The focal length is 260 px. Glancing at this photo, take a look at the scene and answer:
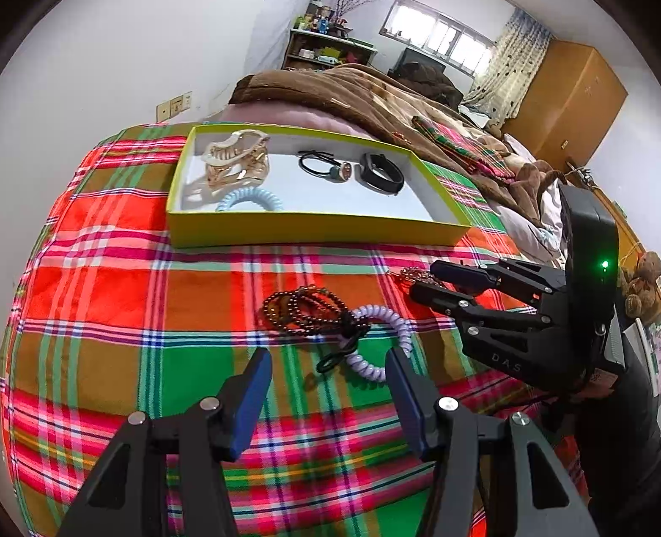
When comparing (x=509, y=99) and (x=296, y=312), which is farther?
(x=509, y=99)

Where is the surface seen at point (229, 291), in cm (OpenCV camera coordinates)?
(-6.4, 1.4, 15.6)

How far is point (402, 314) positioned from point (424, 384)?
4.21 inches

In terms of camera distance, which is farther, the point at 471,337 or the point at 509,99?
the point at 509,99

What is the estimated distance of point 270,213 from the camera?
16.5cm

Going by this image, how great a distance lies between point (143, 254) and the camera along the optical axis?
0.483ft

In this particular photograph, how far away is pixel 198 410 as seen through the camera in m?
0.067

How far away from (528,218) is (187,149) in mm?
796

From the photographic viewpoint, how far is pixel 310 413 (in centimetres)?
12.5

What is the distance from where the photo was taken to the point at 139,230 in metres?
0.158

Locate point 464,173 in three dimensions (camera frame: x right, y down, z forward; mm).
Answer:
(326, -238, 547)

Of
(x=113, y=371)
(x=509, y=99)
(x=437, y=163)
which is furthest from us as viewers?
(x=509, y=99)

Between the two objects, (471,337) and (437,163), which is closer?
(471,337)

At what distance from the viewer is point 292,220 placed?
0.576 feet

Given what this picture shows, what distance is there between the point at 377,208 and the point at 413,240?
5.1 cm

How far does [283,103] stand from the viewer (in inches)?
16.68

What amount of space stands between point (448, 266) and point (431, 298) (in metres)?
0.042

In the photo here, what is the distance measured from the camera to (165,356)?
11.8 centimetres

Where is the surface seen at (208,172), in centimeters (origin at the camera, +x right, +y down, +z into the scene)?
(-10.3, -8.3, 19.3)

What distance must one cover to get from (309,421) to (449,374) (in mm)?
109

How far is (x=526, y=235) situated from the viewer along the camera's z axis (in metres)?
0.552

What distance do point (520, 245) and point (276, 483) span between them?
74.5 centimetres

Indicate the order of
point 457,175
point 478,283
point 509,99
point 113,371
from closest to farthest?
point 113,371 < point 478,283 < point 457,175 < point 509,99
